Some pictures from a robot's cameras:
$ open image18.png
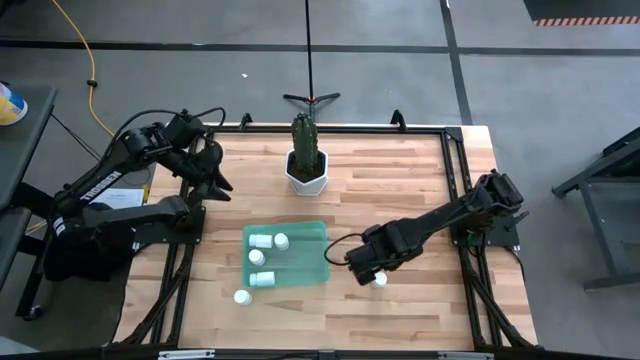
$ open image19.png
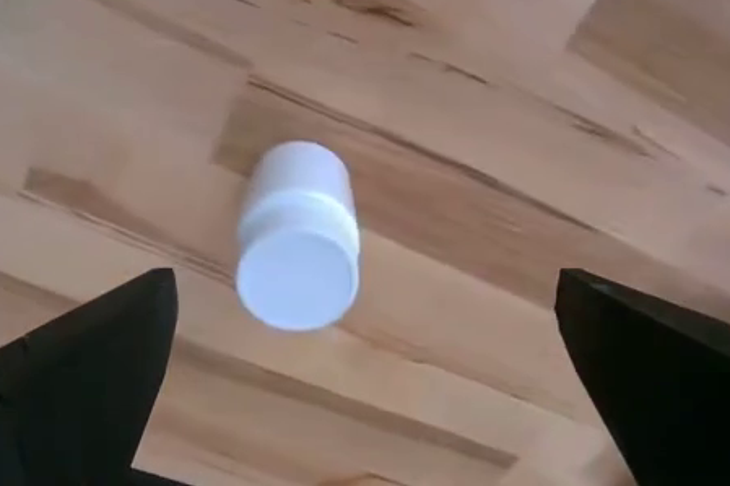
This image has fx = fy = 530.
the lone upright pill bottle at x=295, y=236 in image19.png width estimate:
1.5 inches
